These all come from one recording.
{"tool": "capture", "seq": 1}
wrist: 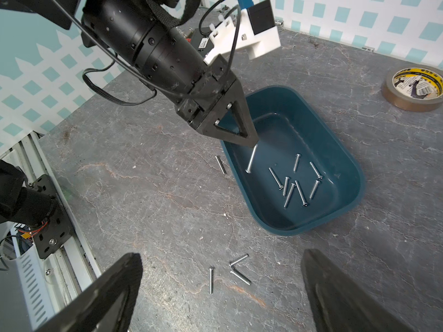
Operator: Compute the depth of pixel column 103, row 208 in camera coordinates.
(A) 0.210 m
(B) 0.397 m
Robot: (B)
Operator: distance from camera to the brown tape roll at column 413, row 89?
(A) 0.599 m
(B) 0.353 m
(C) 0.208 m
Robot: (B)
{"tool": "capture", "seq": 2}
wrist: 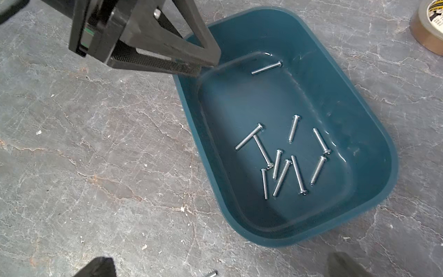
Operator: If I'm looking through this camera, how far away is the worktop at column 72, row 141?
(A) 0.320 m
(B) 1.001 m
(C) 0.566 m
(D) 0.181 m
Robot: (A)
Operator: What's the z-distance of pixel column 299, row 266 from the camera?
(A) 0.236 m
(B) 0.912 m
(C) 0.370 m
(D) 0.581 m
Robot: (A)
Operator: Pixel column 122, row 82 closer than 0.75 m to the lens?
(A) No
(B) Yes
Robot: (B)
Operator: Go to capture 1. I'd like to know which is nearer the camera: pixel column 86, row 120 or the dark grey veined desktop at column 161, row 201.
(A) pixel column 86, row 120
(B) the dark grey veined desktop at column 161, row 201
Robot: (B)
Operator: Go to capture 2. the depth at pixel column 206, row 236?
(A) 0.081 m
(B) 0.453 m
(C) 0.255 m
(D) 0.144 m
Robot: (C)
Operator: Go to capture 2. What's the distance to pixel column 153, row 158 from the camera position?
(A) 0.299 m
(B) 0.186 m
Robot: (A)
